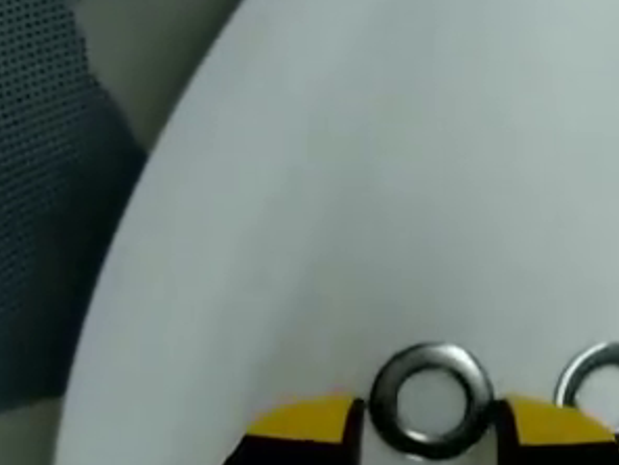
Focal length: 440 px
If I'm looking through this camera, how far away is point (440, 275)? 13.1 cm
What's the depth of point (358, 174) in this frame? 14.7 cm
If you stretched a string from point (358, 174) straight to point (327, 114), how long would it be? 2.7 cm
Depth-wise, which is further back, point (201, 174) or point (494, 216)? Point (201, 174)
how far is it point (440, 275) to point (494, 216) 2.6 cm
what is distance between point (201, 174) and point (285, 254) 4.6 cm
